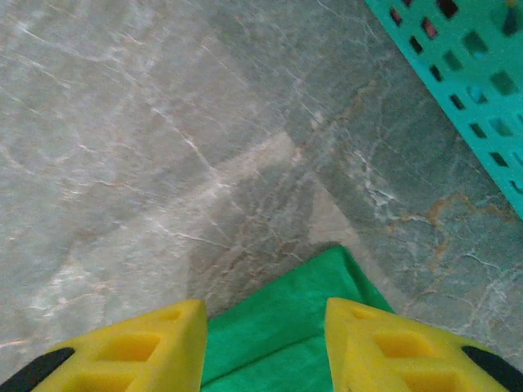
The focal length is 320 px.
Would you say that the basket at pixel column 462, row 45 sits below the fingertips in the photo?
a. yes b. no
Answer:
b
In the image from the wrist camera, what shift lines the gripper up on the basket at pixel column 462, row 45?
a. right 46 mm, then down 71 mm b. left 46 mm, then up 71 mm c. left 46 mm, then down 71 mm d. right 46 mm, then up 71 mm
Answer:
d
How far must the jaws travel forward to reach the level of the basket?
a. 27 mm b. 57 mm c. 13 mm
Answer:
c
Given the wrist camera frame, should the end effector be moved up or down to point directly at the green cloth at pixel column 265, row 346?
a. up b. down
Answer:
b
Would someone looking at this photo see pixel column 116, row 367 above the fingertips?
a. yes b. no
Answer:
b
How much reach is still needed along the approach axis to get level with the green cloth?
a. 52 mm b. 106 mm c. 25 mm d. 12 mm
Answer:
d
